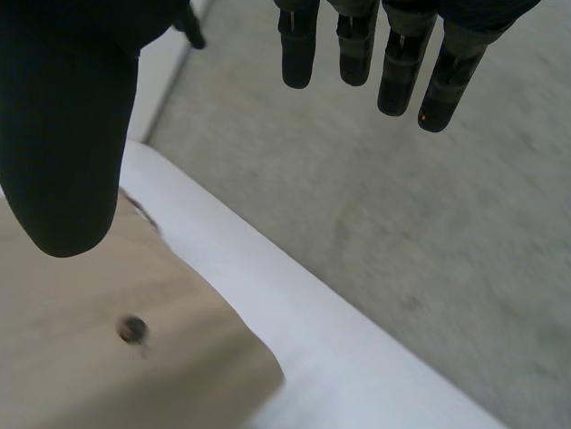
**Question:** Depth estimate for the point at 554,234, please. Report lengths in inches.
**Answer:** 21.3 inches

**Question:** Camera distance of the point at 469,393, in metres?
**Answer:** 0.588 metres

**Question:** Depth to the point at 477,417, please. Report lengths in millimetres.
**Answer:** 539 millimetres

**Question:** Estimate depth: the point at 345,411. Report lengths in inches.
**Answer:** 15.1 inches

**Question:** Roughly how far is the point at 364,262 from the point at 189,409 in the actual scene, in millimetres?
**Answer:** 478 millimetres

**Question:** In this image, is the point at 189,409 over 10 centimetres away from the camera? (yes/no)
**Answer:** Yes

